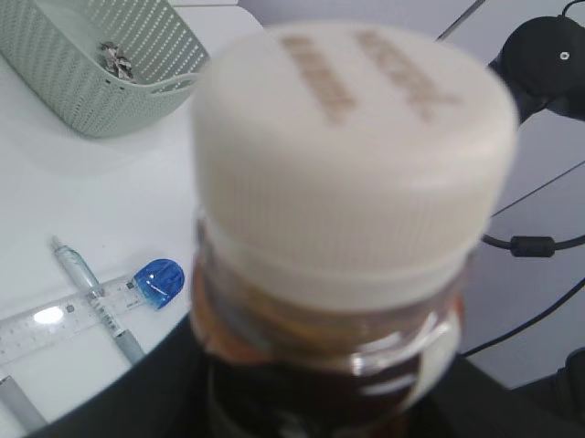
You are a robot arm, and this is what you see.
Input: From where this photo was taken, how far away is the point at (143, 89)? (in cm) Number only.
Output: 39.2
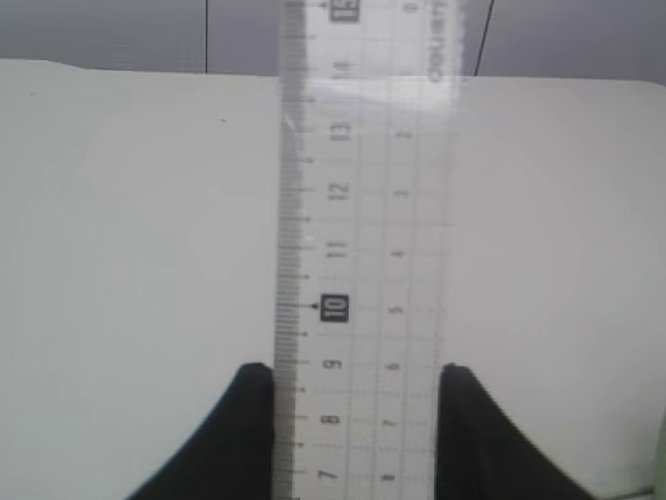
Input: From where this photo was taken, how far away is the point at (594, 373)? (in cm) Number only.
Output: 37.1
